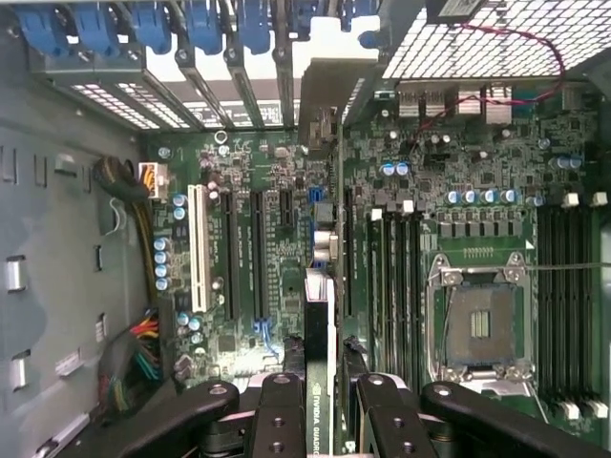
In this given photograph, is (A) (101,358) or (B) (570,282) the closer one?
(A) (101,358)

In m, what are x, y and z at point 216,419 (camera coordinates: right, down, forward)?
(-0.022, 0.046, 0.092)

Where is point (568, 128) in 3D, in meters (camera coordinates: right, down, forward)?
(0.191, -0.076, 0.269)

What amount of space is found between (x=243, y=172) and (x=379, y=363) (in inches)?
6.54

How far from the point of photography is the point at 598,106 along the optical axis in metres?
0.267

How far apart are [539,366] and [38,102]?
1.125 feet

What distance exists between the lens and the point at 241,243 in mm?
266

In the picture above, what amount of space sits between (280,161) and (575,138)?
0.702 feet

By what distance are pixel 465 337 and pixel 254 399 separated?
0.213m

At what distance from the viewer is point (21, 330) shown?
0.486 feet

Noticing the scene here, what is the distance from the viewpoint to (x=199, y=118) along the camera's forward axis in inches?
9.16

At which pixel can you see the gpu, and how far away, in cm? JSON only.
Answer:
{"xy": [319, 324], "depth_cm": 13.2}

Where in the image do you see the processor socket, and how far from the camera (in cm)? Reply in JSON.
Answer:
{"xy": [480, 324], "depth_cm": 26.9}

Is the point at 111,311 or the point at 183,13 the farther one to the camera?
the point at 111,311

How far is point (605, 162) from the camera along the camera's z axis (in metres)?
0.263

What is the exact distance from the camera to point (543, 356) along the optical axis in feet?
0.882

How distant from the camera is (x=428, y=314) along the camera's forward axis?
26.9cm

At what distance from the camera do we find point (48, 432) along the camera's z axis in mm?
161

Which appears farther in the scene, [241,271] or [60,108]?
[241,271]
